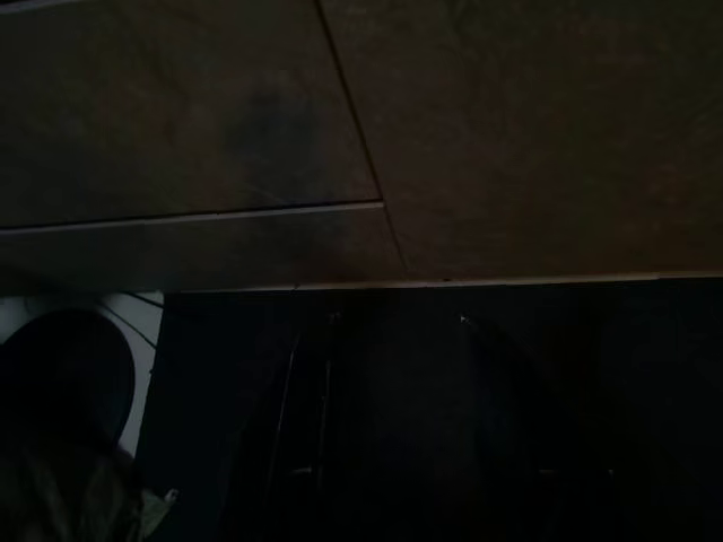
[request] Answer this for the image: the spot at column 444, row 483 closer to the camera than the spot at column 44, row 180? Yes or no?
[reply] no
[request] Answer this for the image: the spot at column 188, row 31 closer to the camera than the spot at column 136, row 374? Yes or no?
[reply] yes
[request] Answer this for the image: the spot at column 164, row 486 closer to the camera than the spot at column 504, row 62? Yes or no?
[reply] no
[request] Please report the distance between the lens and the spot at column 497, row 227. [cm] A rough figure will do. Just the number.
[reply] 49
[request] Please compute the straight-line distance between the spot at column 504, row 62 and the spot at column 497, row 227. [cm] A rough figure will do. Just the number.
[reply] 24
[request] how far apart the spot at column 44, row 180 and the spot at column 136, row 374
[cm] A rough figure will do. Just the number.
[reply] 49
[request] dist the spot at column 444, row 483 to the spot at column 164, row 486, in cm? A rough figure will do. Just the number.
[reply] 45
